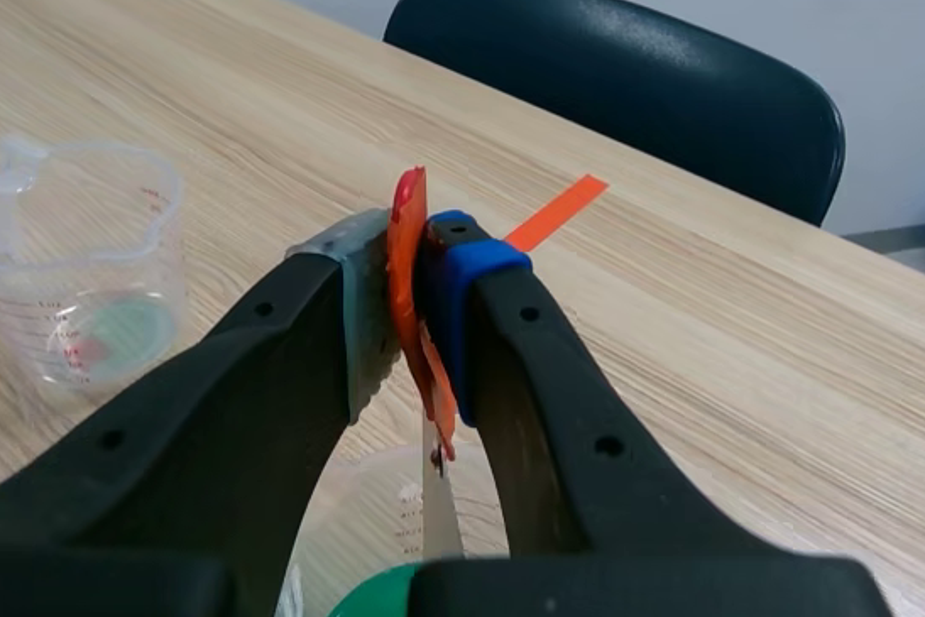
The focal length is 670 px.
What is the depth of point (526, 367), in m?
0.077
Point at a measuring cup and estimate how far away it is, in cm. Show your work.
Position in the image: (65, 240)
Edges: (57, 147), (57, 382)
Size in pixels = 382 − 147 = 235 px
Physical size ≈ 10.9 cm
Distance = focal length × physical size / size in pixels = 670 × 10.9 / 235 = 31.1 cm
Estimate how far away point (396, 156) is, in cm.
49.7
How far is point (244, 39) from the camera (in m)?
0.630
